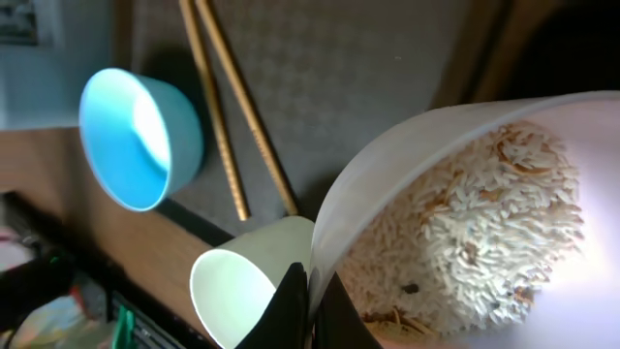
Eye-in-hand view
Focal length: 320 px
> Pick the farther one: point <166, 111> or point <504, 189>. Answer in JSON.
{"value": "point <166, 111>"}
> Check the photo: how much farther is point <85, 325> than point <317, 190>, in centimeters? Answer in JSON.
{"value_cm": 19.0}
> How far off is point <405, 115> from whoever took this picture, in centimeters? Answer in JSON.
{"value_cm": 19.1}
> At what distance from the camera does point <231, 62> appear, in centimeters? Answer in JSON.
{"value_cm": 23.9}
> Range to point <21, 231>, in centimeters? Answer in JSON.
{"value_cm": 47.9}
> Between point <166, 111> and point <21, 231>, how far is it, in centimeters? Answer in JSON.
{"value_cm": 43.3}
